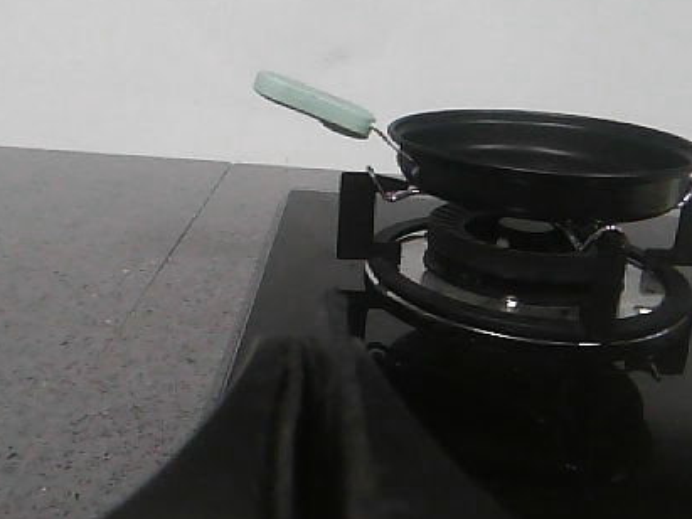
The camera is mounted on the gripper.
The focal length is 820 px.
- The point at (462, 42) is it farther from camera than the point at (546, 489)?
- Yes.
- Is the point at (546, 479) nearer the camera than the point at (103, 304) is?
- Yes.
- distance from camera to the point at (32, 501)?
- ~0.274 m.
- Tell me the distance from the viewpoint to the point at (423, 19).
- ~0.698 m.
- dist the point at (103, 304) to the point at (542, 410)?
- ~0.225 m.
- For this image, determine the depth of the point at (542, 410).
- ~0.346 m.
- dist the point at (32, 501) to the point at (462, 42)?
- ~0.545 m.
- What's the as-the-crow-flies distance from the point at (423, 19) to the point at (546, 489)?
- ~0.492 m.
